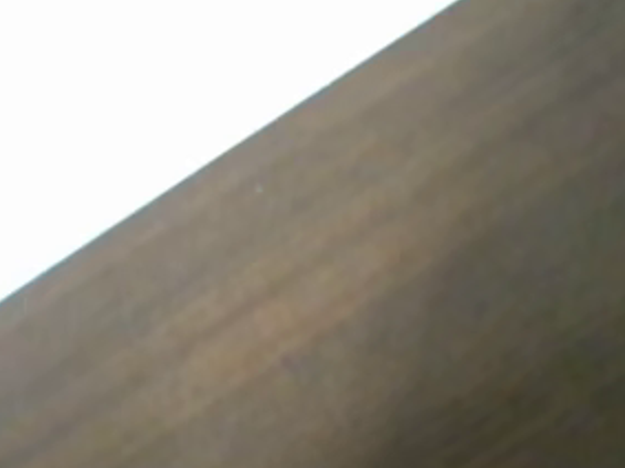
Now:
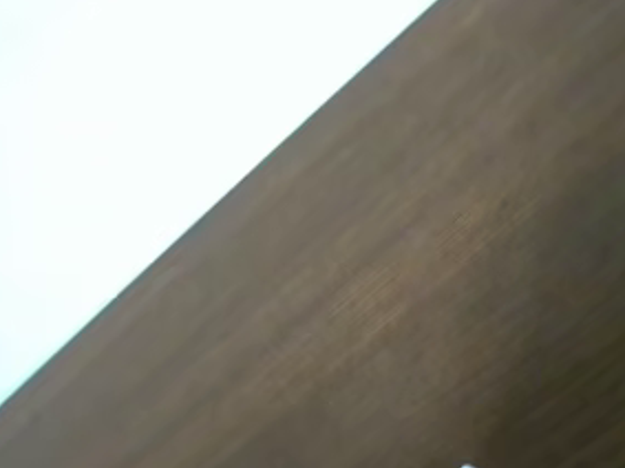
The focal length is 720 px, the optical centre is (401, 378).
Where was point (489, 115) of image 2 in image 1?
[393, 177]
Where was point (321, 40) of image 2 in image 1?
[246, 84]
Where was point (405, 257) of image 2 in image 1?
[308, 291]
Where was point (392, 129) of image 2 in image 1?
[304, 174]
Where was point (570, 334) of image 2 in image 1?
[449, 374]
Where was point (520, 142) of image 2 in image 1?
[418, 205]
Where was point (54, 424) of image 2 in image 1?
out of view
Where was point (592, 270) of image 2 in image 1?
[471, 322]
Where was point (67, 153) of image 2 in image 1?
out of view
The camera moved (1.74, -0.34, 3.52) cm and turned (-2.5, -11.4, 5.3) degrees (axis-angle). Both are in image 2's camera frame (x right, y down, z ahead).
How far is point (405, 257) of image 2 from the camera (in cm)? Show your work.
Same point in image 1: (308, 291)
Lens distortion: small
With the camera's turn undone = (308, 291) rotated by (2.5, 11.4, -5.3) degrees = (442, 262)
Parallax in x = 442 - 405 = 37 px
Pixels from centre = 442 - 401 = 41 px
Depth = (focal length * move right - pixels from centre * move ahead) / parallax = (720 * 1.74 - 41 * 3.52) / 37 = (1252.8 - 144.32) / 37 = 1108.48 / 37 = 30.0 cm
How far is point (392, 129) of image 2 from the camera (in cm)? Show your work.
Same point in image 1: (304, 174)
Lens distortion: small
With the camera's turn undone = (304, 174) rotated by (2.5, 11.4, -5.3) degrees = (427, 145)
Parallax in x = 427 - 392 = 35 px
Pixels from centre = 427 - 401 = 26 px
Depth = (focal length * move right - pixels from centre * move ahead) / parallax = (720 * 1.74 - 26 * 3.52) / 35 = (1252.8 - 91.52) / 35 = 1161.28 / 35 = 33.2 cm
